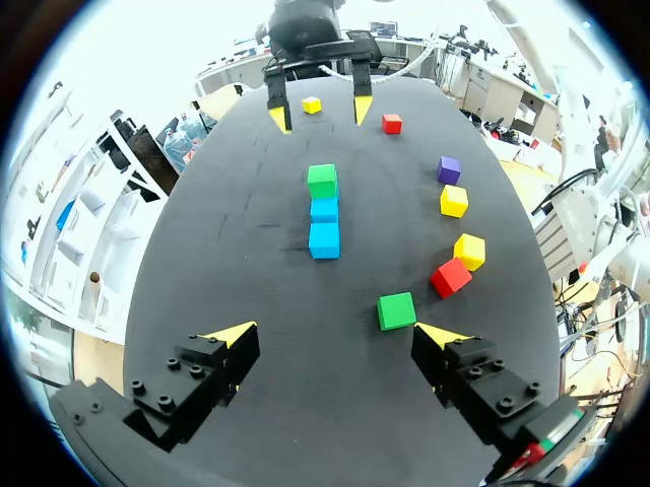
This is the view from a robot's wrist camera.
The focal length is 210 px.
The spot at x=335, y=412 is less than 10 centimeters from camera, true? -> No
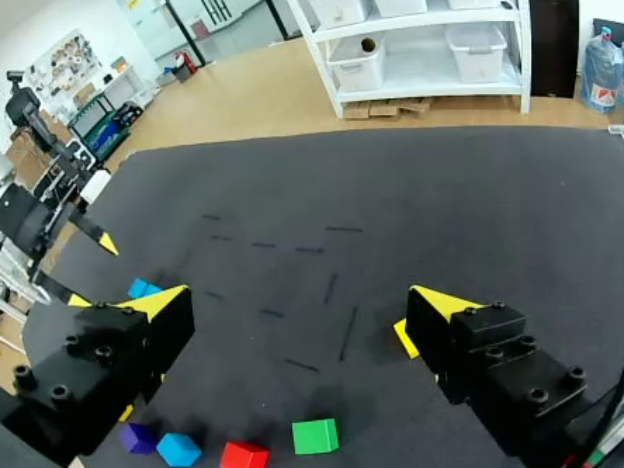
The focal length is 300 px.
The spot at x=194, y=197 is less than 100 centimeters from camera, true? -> Yes
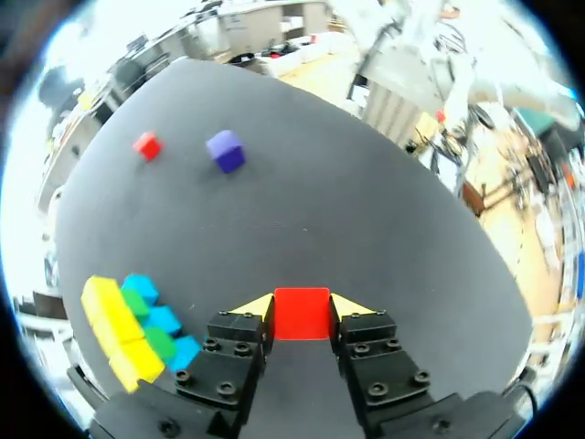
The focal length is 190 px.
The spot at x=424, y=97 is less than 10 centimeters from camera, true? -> No
